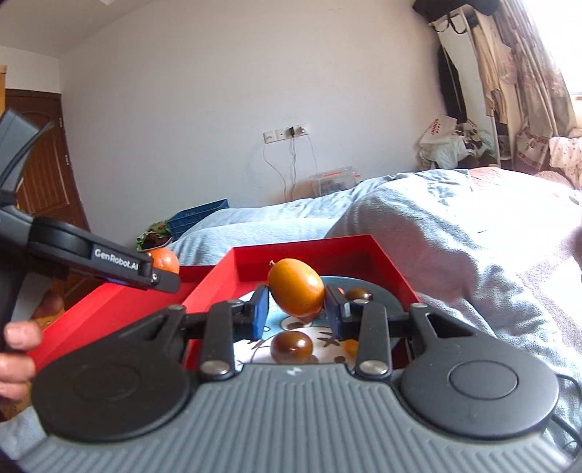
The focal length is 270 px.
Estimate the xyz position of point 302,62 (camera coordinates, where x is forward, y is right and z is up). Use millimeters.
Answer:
(1897, 60, 1297)

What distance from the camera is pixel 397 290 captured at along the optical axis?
0.280 meters

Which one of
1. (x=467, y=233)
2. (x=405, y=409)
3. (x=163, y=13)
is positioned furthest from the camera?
(x=163, y=13)

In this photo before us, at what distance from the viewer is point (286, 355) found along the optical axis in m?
0.220

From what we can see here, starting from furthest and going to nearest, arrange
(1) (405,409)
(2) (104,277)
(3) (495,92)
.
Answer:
(3) (495,92)
(2) (104,277)
(1) (405,409)

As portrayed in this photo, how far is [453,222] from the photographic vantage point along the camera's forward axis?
15.28 inches

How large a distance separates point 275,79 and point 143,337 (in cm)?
220.3

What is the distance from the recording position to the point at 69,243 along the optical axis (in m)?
0.103

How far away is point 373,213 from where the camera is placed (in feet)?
1.470

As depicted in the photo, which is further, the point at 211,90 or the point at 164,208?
the point at 164,208

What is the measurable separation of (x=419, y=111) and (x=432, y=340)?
2.449m

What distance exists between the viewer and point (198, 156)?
6.752 ft

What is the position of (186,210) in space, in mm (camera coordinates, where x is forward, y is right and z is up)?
(2160, -924, 115)

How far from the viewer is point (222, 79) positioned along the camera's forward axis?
6.226ft

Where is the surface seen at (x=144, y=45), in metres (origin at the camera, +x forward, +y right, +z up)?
(1.732, -1.348, 1.588)

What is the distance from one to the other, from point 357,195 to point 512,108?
1.651 metres

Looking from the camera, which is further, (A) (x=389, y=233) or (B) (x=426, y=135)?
(B) (x=426, y=135)

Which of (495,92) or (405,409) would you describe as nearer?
(405,409)

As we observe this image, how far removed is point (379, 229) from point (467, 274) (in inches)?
6.47

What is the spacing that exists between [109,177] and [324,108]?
2.003 m

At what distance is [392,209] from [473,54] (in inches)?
80.22

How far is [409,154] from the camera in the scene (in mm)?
2131

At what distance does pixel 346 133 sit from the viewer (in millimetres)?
2062
